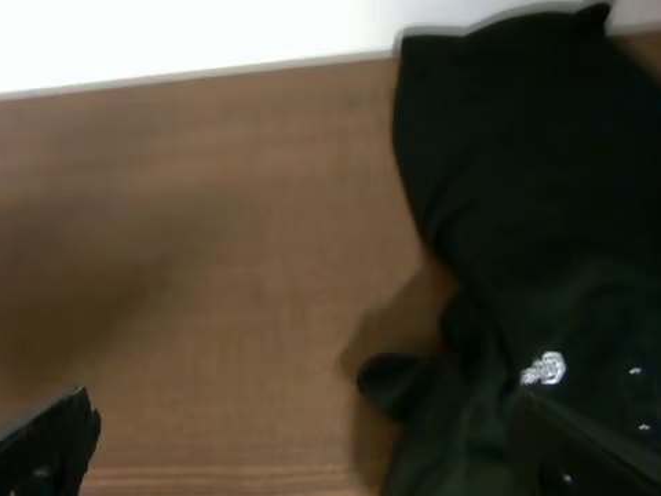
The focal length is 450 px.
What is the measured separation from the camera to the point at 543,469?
0.280ft

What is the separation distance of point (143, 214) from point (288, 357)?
184mm

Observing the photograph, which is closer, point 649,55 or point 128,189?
point 128,189

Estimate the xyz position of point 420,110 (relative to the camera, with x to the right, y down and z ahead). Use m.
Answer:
(0.085, -0.130, 0.431)

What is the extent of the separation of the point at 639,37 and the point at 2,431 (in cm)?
61.4

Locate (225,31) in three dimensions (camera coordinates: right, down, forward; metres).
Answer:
(-0.105, -0.216, 0.437)

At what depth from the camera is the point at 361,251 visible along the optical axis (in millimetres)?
372

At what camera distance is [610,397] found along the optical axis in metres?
0.319

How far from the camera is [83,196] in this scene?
0.398m

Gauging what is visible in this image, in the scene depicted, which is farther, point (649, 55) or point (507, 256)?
point (649, 55)

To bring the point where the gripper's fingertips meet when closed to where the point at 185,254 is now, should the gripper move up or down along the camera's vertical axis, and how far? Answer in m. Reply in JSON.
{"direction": "up", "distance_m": 0.029}

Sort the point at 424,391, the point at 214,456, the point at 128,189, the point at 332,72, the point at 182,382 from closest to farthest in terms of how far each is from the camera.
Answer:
1. the point at 424,391
2. the point at 214,456
3. the point at 182,382
4. the point at 128,189
5. the point at 332,72

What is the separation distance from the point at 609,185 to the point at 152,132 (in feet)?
1.371

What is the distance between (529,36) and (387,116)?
166 millimetres

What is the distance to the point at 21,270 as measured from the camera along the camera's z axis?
36.5cm

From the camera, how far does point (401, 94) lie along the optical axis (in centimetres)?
44.3

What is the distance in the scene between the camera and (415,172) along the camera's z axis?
40.2 centimetres

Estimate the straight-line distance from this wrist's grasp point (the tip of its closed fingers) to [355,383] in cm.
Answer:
24.1

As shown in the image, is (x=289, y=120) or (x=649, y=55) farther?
(x=649, y=55)

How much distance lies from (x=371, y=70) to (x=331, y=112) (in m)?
0.069

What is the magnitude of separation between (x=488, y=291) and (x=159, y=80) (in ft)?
1.265

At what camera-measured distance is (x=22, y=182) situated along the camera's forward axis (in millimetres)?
405

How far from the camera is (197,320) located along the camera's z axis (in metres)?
0.346

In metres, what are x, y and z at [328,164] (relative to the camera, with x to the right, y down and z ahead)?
(-0.002, -0.077, 0.412)

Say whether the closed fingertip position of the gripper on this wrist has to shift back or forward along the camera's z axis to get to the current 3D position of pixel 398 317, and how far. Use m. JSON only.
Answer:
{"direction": "forward", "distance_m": 0.253}

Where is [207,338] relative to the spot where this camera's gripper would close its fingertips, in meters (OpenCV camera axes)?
(-0.089, 0.035, 0.245)

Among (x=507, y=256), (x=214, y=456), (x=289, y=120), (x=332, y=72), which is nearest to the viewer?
(x=214, y=456)
